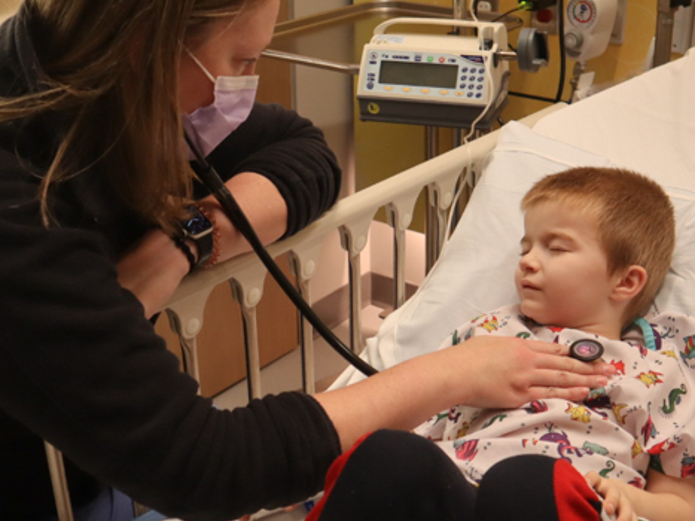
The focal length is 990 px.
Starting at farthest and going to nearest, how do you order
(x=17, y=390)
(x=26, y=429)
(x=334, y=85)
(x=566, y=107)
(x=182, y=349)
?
(x=334, y=85) > (x=566, y=107) > (x=182, y=349) > (x=26, y=429) > (x=17, y=390)

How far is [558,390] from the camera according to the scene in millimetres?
1175

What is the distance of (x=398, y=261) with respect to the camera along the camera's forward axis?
61.4 inches

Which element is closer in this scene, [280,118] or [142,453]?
[142,453]

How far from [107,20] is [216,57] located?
137mm

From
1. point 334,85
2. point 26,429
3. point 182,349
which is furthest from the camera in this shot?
point 334,85

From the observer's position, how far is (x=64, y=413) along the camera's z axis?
88 cm

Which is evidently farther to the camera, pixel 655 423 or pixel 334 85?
pixel 334 85

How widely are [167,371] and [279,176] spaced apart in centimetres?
41

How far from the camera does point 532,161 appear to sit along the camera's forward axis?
1.60m

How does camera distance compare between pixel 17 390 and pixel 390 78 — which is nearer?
pixel 17 390

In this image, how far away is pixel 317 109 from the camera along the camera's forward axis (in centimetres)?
280

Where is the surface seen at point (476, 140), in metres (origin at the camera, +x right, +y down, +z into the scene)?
(0.22, -0.20, 1.69)

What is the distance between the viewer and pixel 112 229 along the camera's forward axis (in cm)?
108

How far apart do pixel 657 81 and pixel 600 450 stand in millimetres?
821

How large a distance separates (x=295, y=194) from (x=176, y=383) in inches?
16.4

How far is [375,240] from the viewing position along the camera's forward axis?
2909 mm

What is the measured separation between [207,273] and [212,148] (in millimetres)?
170

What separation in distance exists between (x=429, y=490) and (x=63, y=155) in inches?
19.0

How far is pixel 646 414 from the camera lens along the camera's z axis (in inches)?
46.6

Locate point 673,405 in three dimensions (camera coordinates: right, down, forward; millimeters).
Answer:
(398, 178, 1222)

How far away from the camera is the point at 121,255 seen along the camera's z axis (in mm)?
1106

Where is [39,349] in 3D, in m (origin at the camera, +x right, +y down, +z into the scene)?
(-0.27, 0.08, 0.86)
